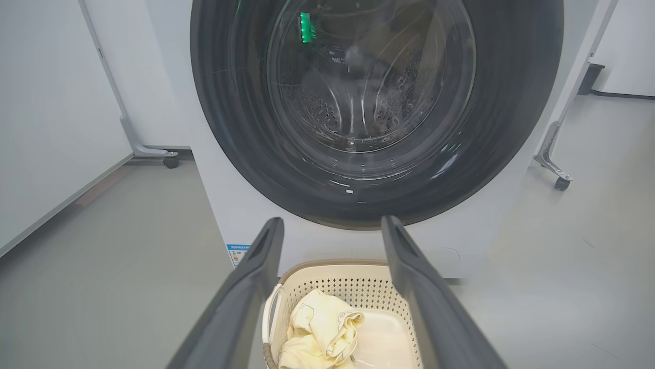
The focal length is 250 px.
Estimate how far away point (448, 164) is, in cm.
40.7
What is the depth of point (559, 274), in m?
0.663
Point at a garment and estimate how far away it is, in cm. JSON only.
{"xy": [319, 346], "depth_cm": 42.1}
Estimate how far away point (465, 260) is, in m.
0.579
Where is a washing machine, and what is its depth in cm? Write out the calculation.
Position in the image: (360, 104)
Edge pixels: (189, 138), (539, 138)
Apparent size = 539 - 189 = 350 px
Physical size ≈ 59.0 cm
Distance = focal length × physical size / apparent size = 250 × 59.0 / 350 = 42.1 cm
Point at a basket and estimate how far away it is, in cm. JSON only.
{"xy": [353, 280], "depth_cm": 53.8}
